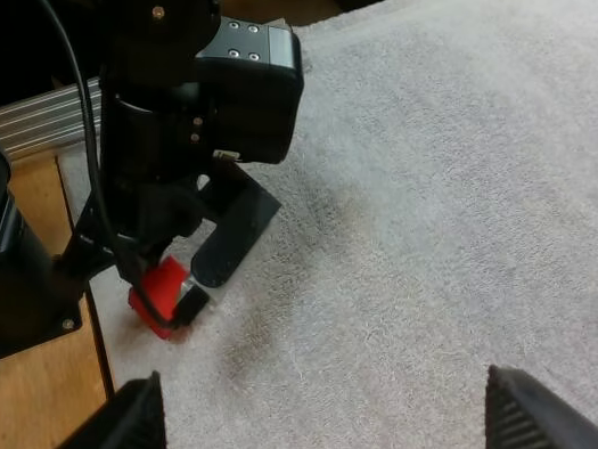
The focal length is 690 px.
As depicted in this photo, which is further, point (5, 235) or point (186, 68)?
point (5, 235)

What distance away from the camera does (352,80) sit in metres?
0.676

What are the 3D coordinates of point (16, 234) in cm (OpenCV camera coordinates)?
(-18.9, 0.7, 46.4)

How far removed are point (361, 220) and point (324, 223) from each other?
3.0cm

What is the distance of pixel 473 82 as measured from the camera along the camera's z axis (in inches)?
25.68

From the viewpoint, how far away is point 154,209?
40.3 centimetres

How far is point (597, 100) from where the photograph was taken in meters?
0.616

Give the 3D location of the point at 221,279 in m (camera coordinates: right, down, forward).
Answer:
(-0.042, 0.030, 0.375)

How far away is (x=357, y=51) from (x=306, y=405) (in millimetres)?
386

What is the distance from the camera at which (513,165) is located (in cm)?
57.8

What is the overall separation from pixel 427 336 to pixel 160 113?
0.801 ft

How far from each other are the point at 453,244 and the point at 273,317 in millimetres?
148

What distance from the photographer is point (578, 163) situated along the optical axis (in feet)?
1.872

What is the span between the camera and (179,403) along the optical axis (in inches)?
18.55

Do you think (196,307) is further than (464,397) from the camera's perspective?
No

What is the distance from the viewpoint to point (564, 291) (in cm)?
49.4

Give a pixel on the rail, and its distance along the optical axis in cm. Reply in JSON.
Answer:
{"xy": [29, 125], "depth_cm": 66.7}

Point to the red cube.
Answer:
[157, 296]

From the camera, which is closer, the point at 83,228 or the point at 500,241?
the point at 83,228
